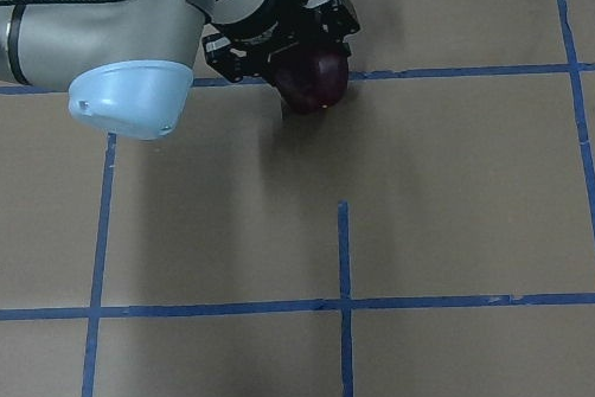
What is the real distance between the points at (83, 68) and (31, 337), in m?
0.362
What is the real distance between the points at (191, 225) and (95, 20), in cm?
32.8
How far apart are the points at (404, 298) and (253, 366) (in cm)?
15.5
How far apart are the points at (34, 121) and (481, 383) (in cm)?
52.3
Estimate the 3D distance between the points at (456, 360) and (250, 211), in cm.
24.3
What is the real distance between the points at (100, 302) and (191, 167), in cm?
15.8
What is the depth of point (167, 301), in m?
0.796
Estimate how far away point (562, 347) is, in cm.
76.0
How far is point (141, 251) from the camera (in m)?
0.818
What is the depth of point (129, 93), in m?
0.540
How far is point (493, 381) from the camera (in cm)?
74.8
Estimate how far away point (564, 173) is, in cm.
82.8
